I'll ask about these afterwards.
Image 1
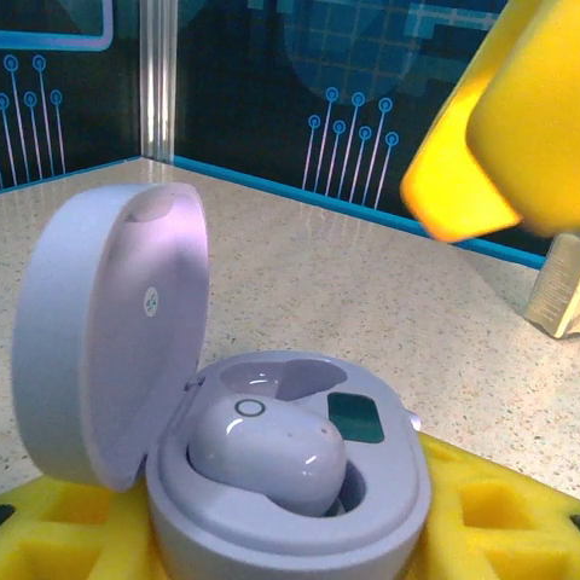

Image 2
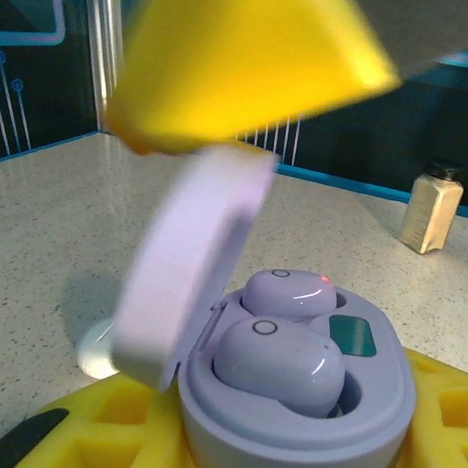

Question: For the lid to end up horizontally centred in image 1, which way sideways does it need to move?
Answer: right

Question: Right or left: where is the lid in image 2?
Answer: right

